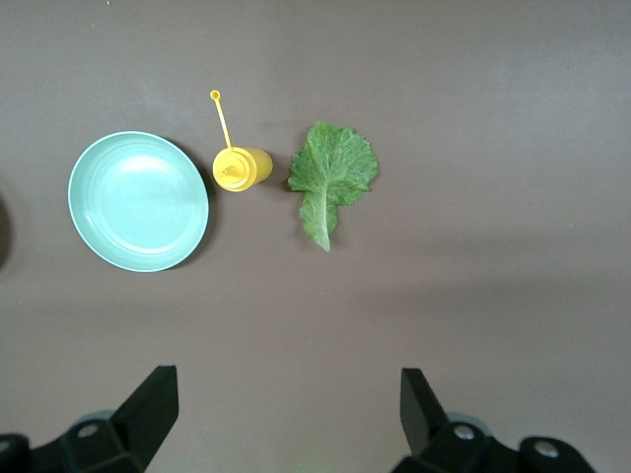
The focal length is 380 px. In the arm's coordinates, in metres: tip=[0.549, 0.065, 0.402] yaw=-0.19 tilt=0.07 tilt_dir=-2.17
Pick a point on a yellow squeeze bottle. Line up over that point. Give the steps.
Yellow squeeze bottle: pixel (240, 168)
Spot straight below the gripper: (314, 234)
Offset right in the picture ≈ -0.073 m
Offset up in the picture ≈ 0.091 m
Picture right, in the arm's axes = (cos(yaw), sin(yaw)) = (cos(-0.19), sin(-0.19)) = (0.982, -0.189)
Picture up, in the arm's axes = (-sin(yaw), cos(yaw)) = (0.189, 0.982)
Move = offset right · picture right + offset up · picture up = -0.073 · (0.982, -0.189) + 0.091 · (0.189, 0.982) = (-0.054, 0.103) m
Goal = tip + move = (0.549, 0.065) + (-0.054, 0.103) = (0.495, 0.168) m
Distance to move = √((-0.054)² + 0.103²) = 0.116 m
Lined up before the move (within 0.02 m)? 0.116 ≥ 0.02, so no
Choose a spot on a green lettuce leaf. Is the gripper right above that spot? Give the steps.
Green lettuce leaf: pixel (333, 169)
Spot straight below the gripper: (314, 234)
Offset right in the picture ≈ 0.027 m
Offset up in the picture ≈ 0.088 m
Picture right, in the arm's axes = (cos(yaw), sin(yaw)) = (cos(-0.19), sin(-0.19)) = (0.982, -0.189)
Picture up, in the arm's axes = (-sin(yaw), cos(yaw)) = (0.189, 0.982)
Move = offset right · picture right + offset up · picture up = 0.027 · (0.982, -0.189) + 0.088 · (0.189, 0.982) = (0.043, 0.081) m
Goal = tip + move = (0.549, 0.065) + (0.043, 0.081) = (0.592, 0.146) m
Distance to move = √(0.043² + 0.081²) = 0.092 m
Lined up (within 0.02 m)? 0.092 ≥ 0.02, so no
